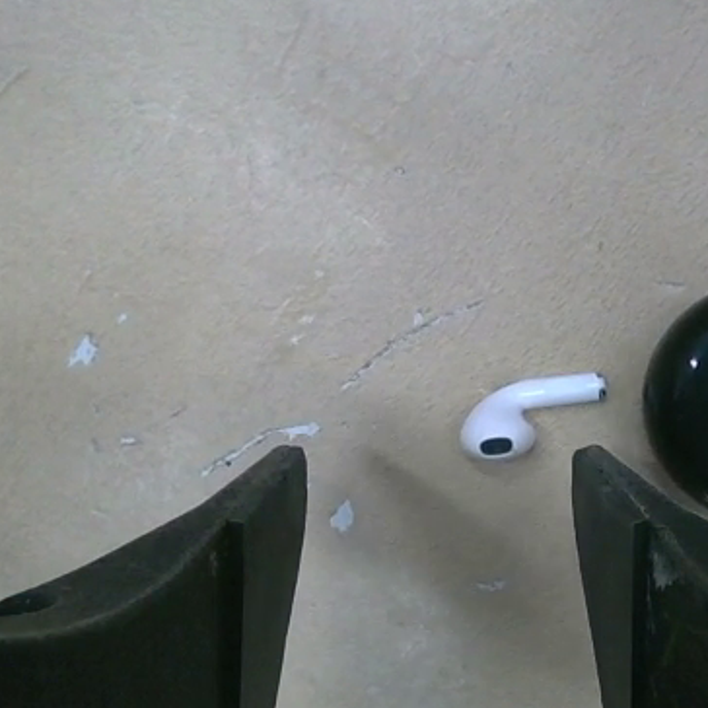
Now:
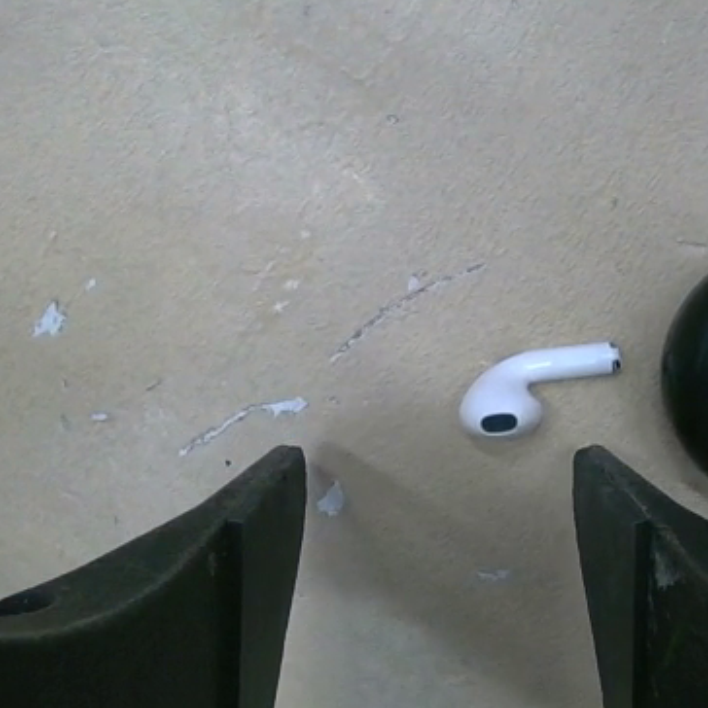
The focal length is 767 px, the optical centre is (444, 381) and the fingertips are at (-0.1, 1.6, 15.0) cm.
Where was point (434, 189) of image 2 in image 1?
[437, 234]
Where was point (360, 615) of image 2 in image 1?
[368, 624]
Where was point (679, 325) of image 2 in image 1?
[659, 357]
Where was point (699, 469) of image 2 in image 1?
[679, 488]
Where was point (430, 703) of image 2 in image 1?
[433, 706]
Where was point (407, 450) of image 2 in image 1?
[411, 470]
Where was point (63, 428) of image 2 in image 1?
[93, 451]
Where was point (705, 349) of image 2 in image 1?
[682, 378]
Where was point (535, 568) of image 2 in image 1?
[530, 579]
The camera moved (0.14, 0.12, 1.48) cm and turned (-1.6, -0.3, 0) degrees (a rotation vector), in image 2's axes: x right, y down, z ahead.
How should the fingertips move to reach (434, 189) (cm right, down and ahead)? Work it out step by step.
In image 1: (437, 234)
Lens distortion: small
Without the rotation = (437, 234) rotated by (1.6, 0.3, 0) degrees = (441, 212)
Disparity in y = 212 − 189 = 23 px
Pixels from centre = 212 − 381 = -169 px
Depth = (focal length × move down − pixels from centre × move ahead) / disparity = (767 × 0.12 − (-169) × 1.48) / 23 = (92.04 − (-250.12)) / 23 = 342.16 / 23 = 14.9 cm
Right of the camera = (x − centre x) × depth / focal length = (434 − 444) × 14.9 / 767 = -0.2 cm
Down from the camera = (y − centre y) × depth / focal length = (189 − 381) × 14.9 / 767 = -3.7 cm
Offset = (right, down, depth) − fingertips = (-0.2, -3.7, 14.9) − (-0.1, 1.6, 15.0) = (-0.1, -5.3, -0.1) cm
Would the fingertips close on that exact spot? no
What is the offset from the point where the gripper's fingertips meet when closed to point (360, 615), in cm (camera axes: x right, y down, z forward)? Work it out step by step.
In image 1: (368, 624)
Lens distortion: small
Without the rotation = (368, 624) rotated by (1.6, 0.3, 0) degrees = (373, 601)
Disparity in y = 601 − 615 = -14 px
Pixels from centre = 601 − 381 = 220 px
Depth = (focal length × move down − pixels from centre × move ahead) / disparity = (767 × 0.12 − 220 × 1.48) / (-14) = (92.04 − 325.6) / (-14) = -233.56 / (-14) = 16.7 cm
Right of the camera = (x − centre x) × depth / focal length = (360 − 444) × 16.7 / 767 = -1.8 cm
Down from the camera = (y − centre y) × depth / focal length = (615 − 381) × 16.7 / 767 = 5.1 cm
Offset = (right, down, depth) − fingertips = (-1.8, 5.1, 16.7) − (-0.1, 1.6, 15.0) = (-1.7, 3.5, 1.7) cm
Would the fingertips close on that exact spot? no
